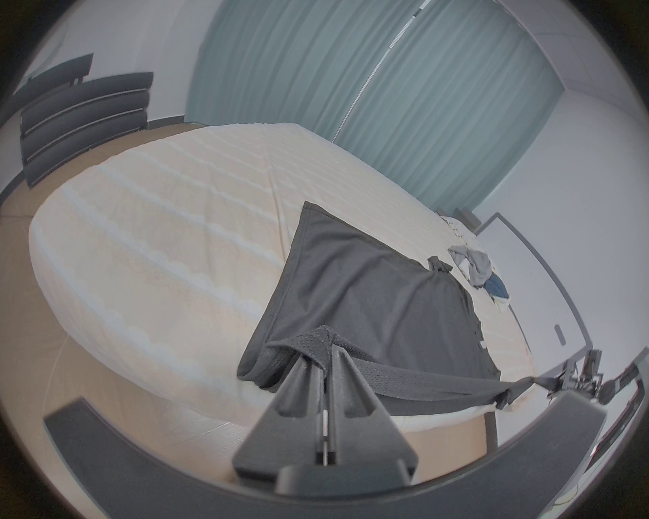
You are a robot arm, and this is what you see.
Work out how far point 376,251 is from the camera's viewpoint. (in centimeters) 35.4 cm
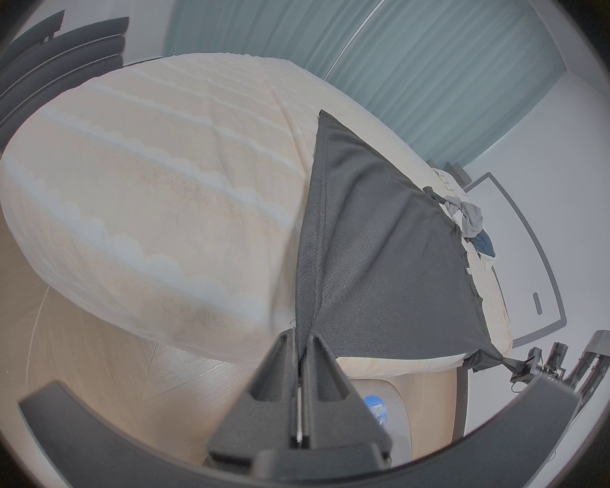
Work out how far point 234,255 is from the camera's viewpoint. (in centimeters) 11.0 cm
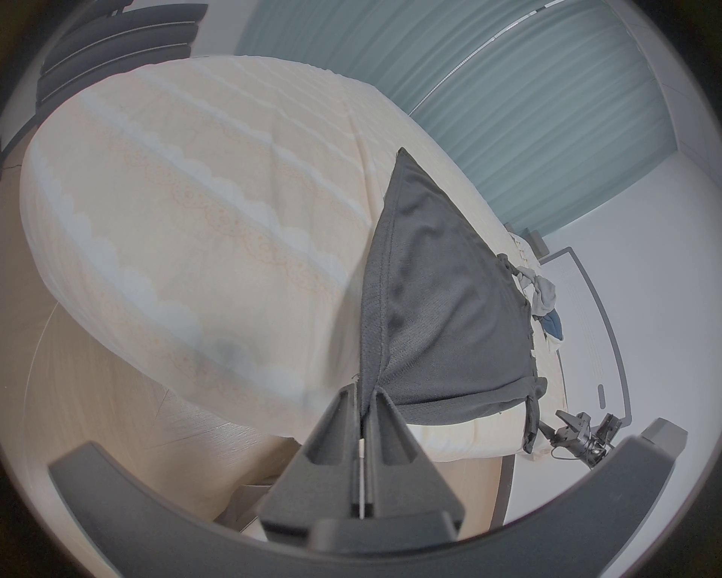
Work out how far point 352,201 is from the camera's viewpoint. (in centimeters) 17.6 cm
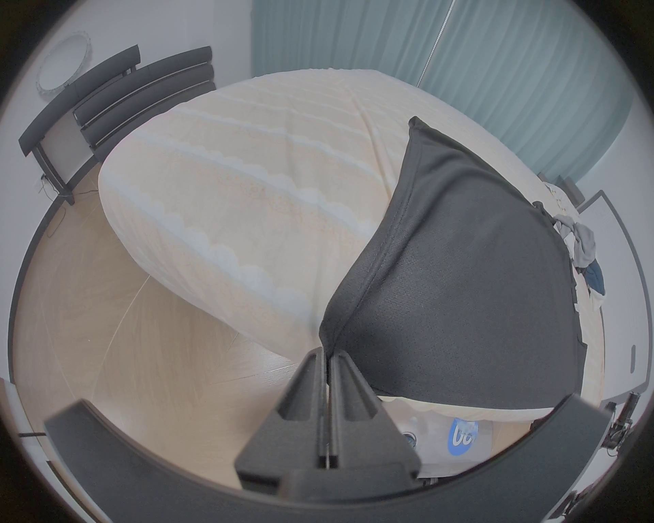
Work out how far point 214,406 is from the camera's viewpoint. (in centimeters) 35.1 cm
